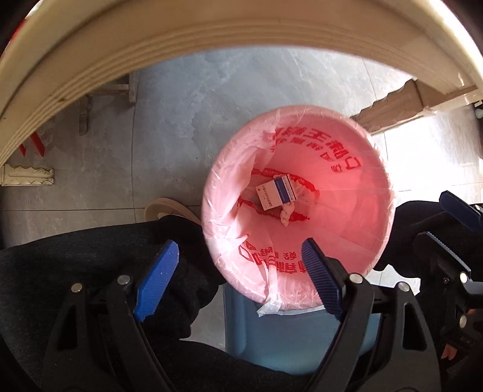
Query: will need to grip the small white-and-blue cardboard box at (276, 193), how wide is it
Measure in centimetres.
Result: 8.4 centimetres, roughly.
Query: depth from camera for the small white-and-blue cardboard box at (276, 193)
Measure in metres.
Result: It's roughly 0.421 metres from the lens.
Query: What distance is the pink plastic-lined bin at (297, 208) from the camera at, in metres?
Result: Close to 0.460 metres.
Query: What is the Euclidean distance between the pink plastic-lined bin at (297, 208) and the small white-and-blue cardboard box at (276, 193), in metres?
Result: 0.084 metres
